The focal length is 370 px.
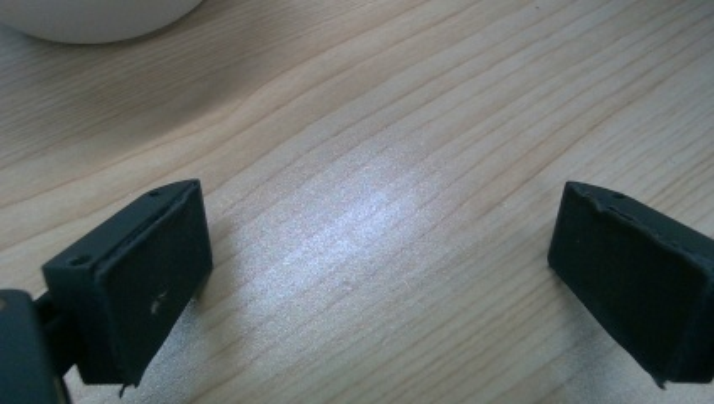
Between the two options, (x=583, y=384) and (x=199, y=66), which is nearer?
(x=583, y=384)

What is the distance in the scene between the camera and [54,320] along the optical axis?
0.053m

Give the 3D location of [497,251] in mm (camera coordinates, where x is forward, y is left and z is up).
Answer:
(100, -39, -14)

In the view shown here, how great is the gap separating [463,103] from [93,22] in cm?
11.9

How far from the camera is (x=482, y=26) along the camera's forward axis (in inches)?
5.24

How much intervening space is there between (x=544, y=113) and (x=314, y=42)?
0.082 m

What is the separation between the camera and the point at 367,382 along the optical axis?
8.7 centimetres

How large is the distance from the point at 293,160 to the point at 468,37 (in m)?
0.078

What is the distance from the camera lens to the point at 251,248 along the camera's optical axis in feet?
0.326

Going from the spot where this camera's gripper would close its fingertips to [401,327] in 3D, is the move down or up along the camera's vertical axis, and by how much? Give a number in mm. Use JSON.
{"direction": "down", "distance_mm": 30}

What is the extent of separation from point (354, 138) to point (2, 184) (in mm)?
103

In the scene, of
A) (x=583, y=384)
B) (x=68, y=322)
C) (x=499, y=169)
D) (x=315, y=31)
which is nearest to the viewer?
(x=68, y=322)

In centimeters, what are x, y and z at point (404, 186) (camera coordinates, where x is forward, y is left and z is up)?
(10.7, -1.4, 0.5)

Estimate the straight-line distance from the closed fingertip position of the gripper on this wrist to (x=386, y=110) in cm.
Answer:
3.2

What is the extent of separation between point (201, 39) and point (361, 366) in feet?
0.390

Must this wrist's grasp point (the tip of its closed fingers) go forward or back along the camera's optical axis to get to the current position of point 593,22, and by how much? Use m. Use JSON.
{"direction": "forward", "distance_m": 0.023}

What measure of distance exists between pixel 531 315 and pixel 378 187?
0.053 meters

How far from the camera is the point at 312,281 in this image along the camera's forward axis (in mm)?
96

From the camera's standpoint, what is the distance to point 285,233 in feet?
0.331

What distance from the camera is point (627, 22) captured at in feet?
0.444

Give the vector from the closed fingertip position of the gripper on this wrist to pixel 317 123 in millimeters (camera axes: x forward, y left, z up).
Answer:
(4, 22, 27)

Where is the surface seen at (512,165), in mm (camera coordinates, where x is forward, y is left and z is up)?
(111, -47, 11)

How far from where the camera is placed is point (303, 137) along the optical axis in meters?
0.113

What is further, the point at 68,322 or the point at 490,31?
the point at 490,31

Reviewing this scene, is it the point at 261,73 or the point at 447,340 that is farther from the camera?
the point at 261,73

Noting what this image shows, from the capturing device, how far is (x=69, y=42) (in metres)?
0.121

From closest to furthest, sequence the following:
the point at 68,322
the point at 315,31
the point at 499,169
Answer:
the point at 68,322, the point at 499,169, the point at 315,31
